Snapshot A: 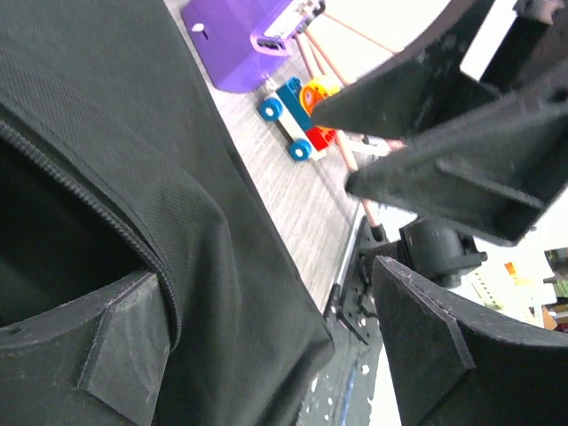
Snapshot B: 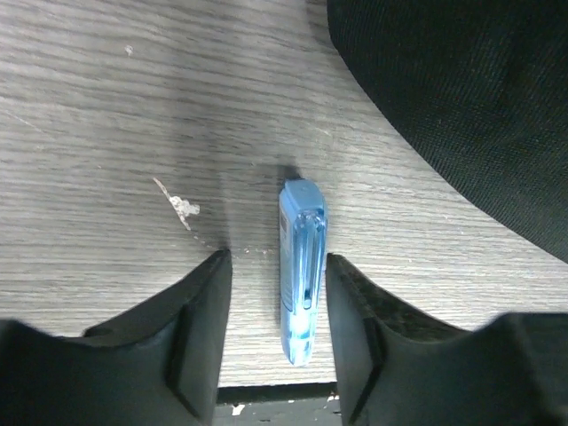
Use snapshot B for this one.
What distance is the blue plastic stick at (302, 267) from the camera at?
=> The depth of the blue plastic stick at (302, 267) is 13.5 cm.
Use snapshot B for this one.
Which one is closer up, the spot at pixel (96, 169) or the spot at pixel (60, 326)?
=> Between the spot at pixel (96, 169) and the spot at pixel (60, 326), the one closer to the camera is the spot at pixel (96, 169).
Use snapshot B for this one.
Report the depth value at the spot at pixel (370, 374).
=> The spot at pixel (370, 374) lies at roughly 7.8 cm from the camera.
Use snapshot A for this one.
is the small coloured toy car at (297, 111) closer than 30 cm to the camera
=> nope
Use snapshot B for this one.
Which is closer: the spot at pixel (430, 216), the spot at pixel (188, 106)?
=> Comparing how far the spot at pixel (430, 216) and the spot at pixel (188, 106) are from the camera, the nearer is the spot at pixel (188, 106).
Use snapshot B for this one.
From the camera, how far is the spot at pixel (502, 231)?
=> The spot at pixel (502, 231) appears at a camera distance of 18.1 cm.
